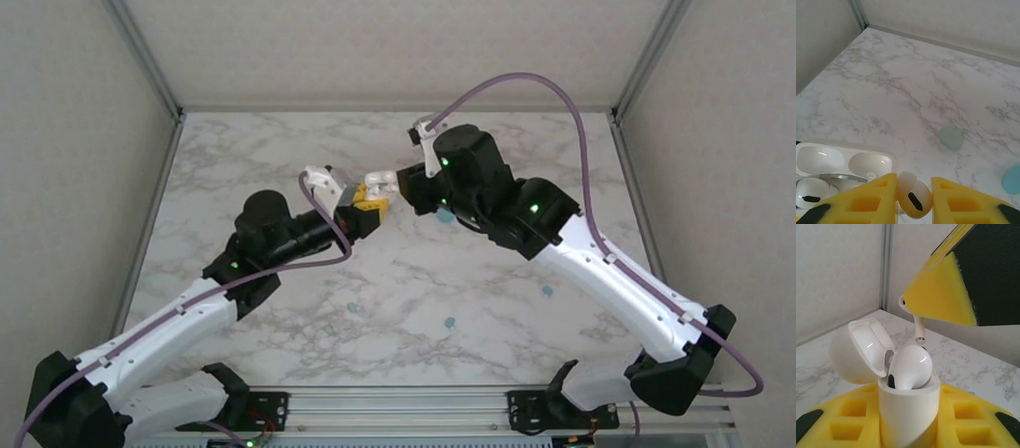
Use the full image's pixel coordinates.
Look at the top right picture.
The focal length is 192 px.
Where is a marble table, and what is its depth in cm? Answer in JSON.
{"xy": [904, 81], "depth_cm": 58.7}
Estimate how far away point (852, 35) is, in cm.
81.2
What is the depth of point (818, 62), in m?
0.72
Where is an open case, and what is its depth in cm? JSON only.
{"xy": [841, 163], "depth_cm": 10.7}
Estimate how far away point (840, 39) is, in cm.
76.9
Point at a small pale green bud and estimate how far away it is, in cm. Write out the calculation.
Position in the image: (951, 138)
Endpoints: (939, 131), (962, 143)
Size in pixels = √((962 − 939)² + (143 − 131)²) = 26 px
Actual size ≈ 6.2 cm
Distance from the camera = focal length × actual size / size in pixels = 192 × 6.2 / 26 = 45.8 cm
